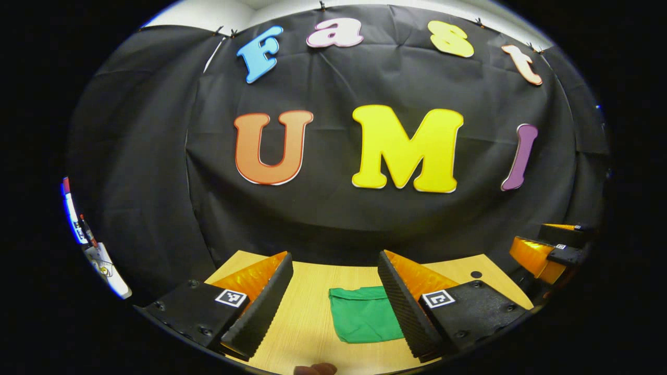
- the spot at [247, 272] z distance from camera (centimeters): 9.7
